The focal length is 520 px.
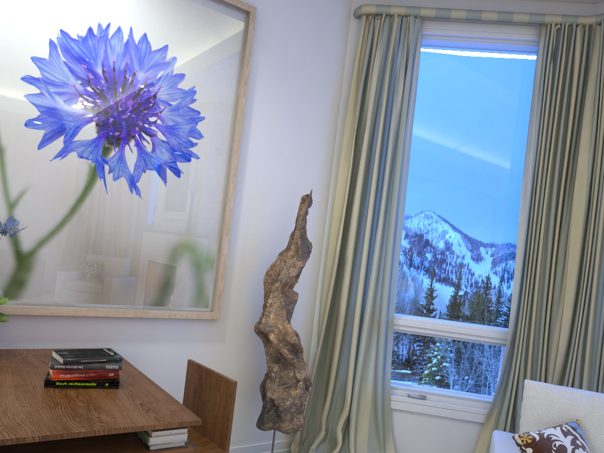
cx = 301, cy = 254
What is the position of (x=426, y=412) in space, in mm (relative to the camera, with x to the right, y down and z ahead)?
(640, 815, 2694)

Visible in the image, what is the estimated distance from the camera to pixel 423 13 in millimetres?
2651

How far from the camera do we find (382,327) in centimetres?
266

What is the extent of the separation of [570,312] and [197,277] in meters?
1.77

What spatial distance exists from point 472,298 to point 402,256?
1.40 ft

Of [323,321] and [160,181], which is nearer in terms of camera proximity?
[160,181]

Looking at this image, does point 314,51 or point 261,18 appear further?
point 314,51

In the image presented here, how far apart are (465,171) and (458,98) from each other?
1.28ft

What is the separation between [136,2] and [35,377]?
151cm

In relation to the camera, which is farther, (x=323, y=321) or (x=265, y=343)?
(x=323, y=321)

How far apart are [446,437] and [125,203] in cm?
195

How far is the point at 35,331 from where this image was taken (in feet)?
6.61

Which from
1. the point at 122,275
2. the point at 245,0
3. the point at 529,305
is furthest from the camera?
the point at 529,305

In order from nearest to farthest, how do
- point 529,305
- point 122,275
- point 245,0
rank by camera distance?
point 122,275 < point 245,0 < point 529,305

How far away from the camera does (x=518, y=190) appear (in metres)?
2.73

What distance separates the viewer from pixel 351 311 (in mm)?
2734

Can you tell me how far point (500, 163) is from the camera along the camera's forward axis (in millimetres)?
2743

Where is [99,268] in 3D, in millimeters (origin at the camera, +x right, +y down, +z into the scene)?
(-825, 57, 2126)

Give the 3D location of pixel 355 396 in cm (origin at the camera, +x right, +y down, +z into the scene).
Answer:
(27, 72, 265)

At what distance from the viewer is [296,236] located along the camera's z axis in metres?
2.47

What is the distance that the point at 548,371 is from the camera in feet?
8.40

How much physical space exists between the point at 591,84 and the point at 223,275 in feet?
6.56

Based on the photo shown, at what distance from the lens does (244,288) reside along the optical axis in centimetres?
253
